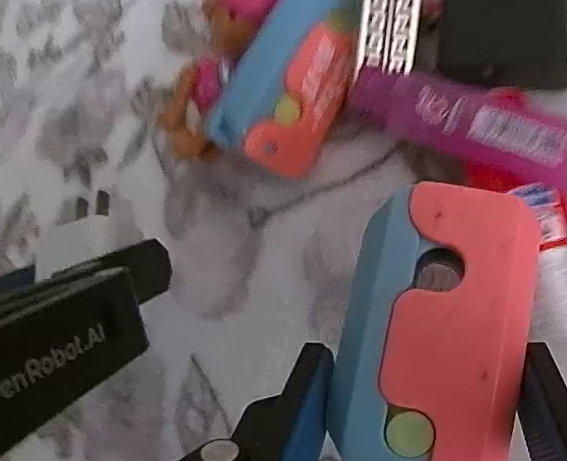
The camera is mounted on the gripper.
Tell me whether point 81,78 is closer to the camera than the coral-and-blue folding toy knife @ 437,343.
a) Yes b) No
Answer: b) No
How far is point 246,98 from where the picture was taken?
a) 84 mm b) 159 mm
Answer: b) 159 mm
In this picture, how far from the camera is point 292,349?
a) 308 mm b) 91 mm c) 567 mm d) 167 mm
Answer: d) 167 mm
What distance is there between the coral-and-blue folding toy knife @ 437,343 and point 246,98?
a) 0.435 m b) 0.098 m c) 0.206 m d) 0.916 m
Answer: b) 0.098 m
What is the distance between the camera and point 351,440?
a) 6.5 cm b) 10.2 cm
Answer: b) 10.2 cm
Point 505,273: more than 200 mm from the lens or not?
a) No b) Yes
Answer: a) No
